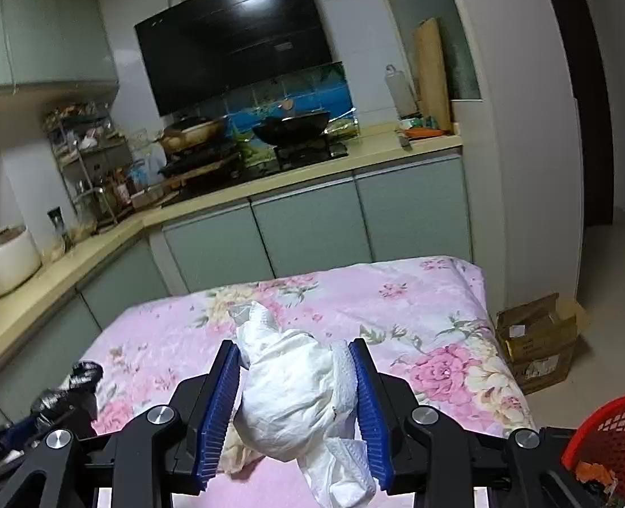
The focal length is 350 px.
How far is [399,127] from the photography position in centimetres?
148.2

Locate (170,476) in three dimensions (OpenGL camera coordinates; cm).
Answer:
(-3.0, -4.8, -6.0)

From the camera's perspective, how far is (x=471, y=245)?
120.6 cm

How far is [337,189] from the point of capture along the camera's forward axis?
1145 millimetres

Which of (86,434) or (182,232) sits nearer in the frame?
(86,434)

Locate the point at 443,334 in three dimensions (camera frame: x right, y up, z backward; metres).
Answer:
(0.157, -0.094, -0.387)

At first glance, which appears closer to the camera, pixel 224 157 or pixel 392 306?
pixel 392 306

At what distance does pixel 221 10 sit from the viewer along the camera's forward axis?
4.104 ft

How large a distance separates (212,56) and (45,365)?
138.3cm

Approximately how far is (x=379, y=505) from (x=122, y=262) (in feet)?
3.622

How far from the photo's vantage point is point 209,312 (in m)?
0.571

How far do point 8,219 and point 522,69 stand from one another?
5.901ft

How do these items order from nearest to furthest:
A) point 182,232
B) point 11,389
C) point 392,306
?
1. point 392,306
2. point 11,389
3. point 182,232

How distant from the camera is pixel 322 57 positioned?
1.359 meters

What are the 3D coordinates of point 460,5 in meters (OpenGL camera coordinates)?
(0.390, 0.638, -0.669)

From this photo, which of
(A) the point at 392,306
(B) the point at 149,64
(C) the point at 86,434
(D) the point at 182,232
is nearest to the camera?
(C) the point at 86,434

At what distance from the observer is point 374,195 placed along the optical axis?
114.8 centimetres

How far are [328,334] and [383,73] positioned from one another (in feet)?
4.705

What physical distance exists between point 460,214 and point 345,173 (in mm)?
433

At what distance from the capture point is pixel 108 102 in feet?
4.852

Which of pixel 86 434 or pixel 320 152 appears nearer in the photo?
pixel 86 434

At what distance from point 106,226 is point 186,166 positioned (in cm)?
43.7

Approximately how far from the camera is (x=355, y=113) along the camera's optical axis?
5.095ft
